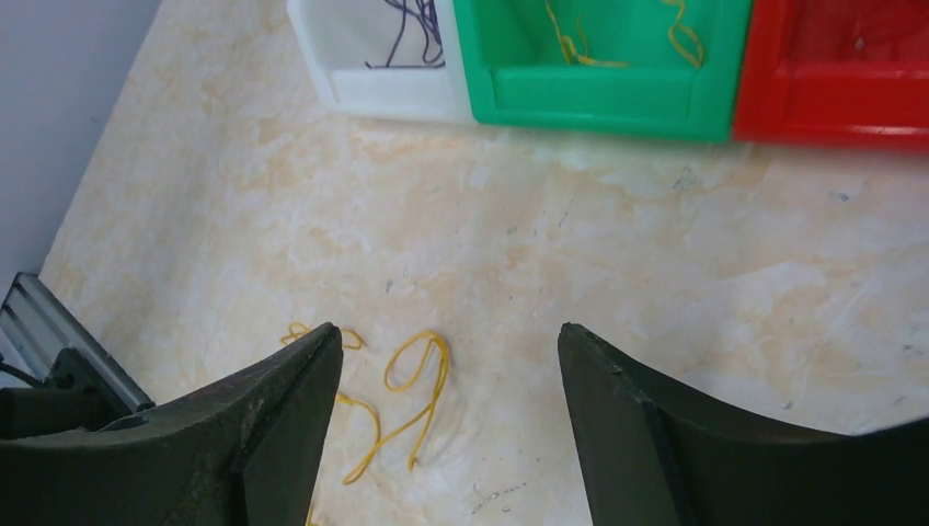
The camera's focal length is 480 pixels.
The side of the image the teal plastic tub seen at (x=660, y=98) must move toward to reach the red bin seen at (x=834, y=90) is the right.
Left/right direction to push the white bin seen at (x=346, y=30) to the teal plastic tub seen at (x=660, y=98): right.
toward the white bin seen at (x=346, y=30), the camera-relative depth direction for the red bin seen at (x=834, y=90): farther
